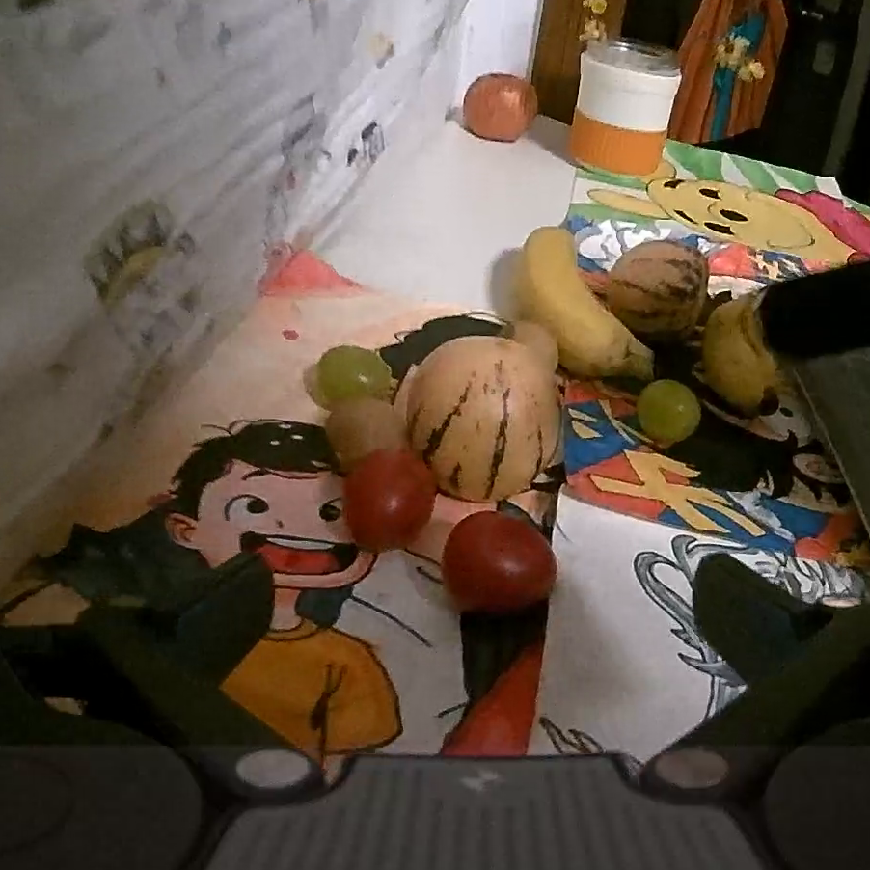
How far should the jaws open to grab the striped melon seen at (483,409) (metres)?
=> 0.048 metres
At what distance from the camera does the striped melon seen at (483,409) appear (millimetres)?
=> 216 millimetres
